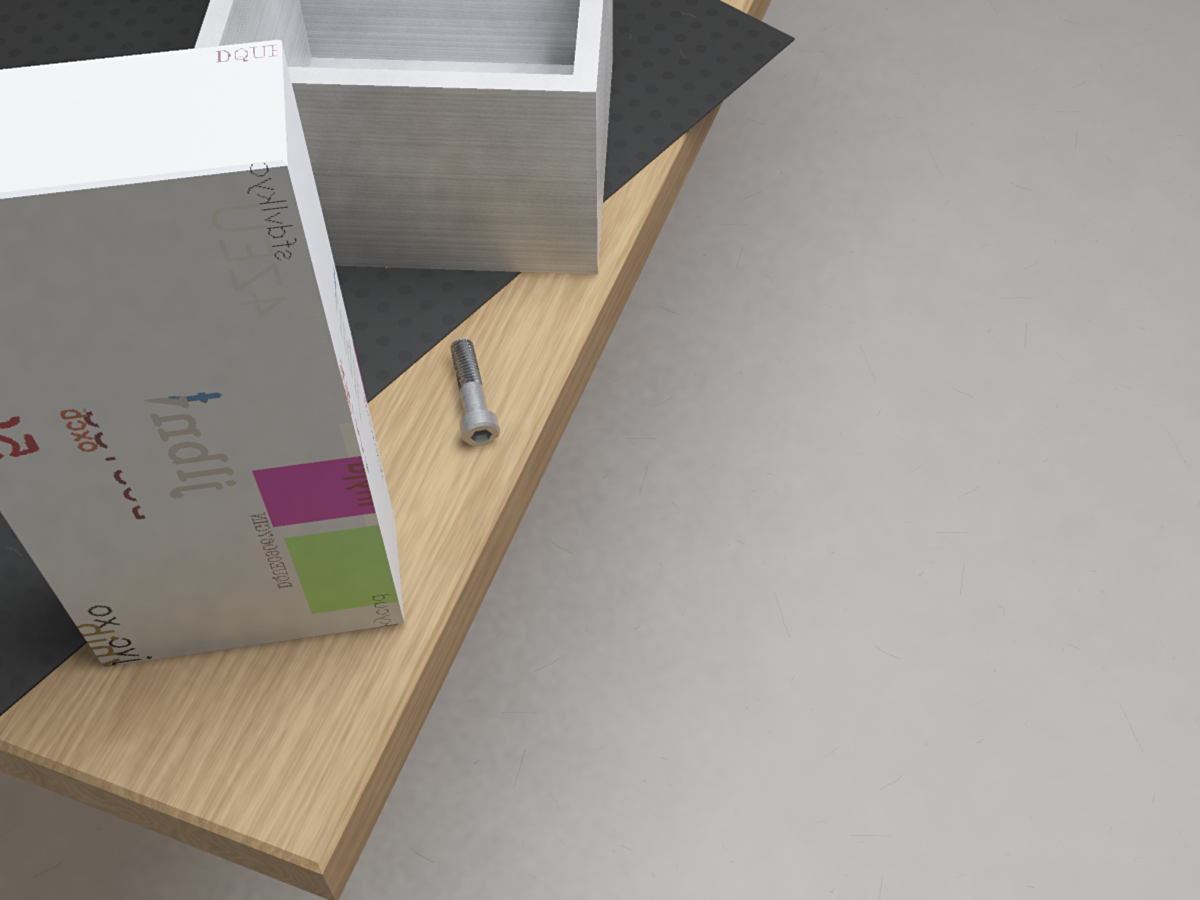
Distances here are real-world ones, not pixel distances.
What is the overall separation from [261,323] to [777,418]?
954 mm

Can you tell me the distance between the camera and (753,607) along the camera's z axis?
1.115m

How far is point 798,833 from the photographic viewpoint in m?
1.008

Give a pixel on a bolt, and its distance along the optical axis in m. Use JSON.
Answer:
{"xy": [473, 397], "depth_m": 0.449}

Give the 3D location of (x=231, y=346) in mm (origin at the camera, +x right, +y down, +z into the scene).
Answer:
(-80, -22, 300)

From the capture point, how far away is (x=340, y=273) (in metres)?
0.492

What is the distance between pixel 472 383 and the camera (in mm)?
452

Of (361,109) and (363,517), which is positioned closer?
(363,517)

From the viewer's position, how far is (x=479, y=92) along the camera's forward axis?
0.427 metres

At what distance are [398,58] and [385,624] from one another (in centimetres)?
25.2

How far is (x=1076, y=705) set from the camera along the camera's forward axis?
3.493 ft

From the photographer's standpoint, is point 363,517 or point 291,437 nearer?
point 291,437

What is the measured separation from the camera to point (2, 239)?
265mm

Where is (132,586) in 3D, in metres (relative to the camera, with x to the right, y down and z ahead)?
(-0.125, 0.036, 0.371)

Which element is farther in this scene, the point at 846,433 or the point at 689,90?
the point at 846,433

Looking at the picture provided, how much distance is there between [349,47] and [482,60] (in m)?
0.053

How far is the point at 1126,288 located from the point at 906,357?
0.761 ft

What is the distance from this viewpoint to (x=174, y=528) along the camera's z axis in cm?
35.2
